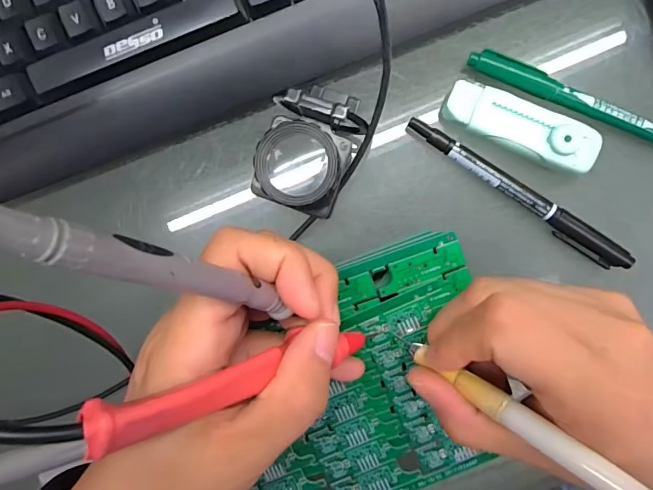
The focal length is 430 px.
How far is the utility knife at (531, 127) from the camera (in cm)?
23.0
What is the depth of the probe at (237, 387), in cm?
14.2
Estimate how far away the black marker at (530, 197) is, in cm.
23.5
